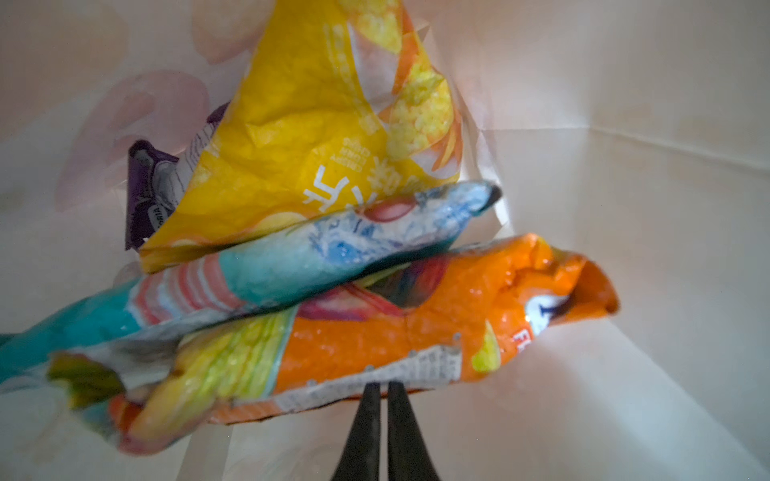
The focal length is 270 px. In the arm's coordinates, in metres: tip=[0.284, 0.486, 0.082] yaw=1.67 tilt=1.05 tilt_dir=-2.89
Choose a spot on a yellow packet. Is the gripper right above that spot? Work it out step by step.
Yellow packet: pixel (325, 124)
Where the gripper would land: (380, 390)
Offset right in the image ≈ -0.001 m
Offset up in the image ≈ 0.063 m
Image right, in the arm's axes = (cos(yaw), sin(yaw)) = (cos(1.67), sin(1.67)) = (-0.099, 0.995)
Image up, in the arm's axes = (-sin(yaw), cos(yaw)) = (-0.995, -0.099)
Move = offset right × image right + offset up × image up = -0.001 × (-0.099, 0.995) + 0.063 × (-0.995, -0.099) = (-0.063, -0.007) m
Target = tip + move = (0.284, 0.486) + (-0.063, -0.007) = (0.221, 0.479) m
Distance to move = √((-0.063)² + (-0.007)²) = 0.063 m
Lined up (within 0.02 m)? 0.063 ≥ 0.02, so no
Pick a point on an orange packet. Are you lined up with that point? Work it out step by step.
Orange packet: pixel (375, 333)
Where the gripper would land: (380, 390)
Offset right in the image ≈ 0.007 m
Offset up in the image ≈ 0.011 m
Image right, in the arm's axes = (cos(yaw), sin(yaw)) = (cos(1.67), sin(1.67)) = (-0.099, 0.995)
Image up, in the arm's axes = (-sin(yaw), cos(yaw)) = (-0.995, -0.099)
Move = offset right × image right + offset up × image up = 0.007 × (-0.099, 0.995) + 0.011 × (-0.995, -0.099) = (-0.012, 0.006) m
Target = tip + move = (0.284, 0.486) + (-0.012, 0.006) = (0.272, 0.492) m
Distance to move = √((-0.012)² + 0.006²) = 0.013 m
Lined up (within 0.02 m)? 0.013 < 0.02, so yes
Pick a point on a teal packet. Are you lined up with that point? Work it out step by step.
Teal packet: pixel (292, 257)
Where the gripper would land: (380, 390)
Offset right in the image ≈ -0.014 m
Offset up in the image ≈ 0.030 m
Image right, in the arm's axes = (cos(yaw), sin(yaw)) = (cos(1.67), sin(1.67)) = (-0.099, 0.995)
Image up, in the arm's axes = (-sin(yaw), cos(yaw)) = (-0.995, -0.099)
Move = offset right × image right + offset up × image up = -0.014 × (-0.099, 0.995) + 0.030 × (-0.995, -0.099) = (-0.028, -0.017) m
Target = tip + move = (0.284, 0.486) + (-0.028, -0.017) = (0.256, 0.469) m
Distance to move = √((-0.028)² + (-0.017)²) = 0.033 m
Lined up (within 0.02 m)? 0.033 ≥ 0.02, so no
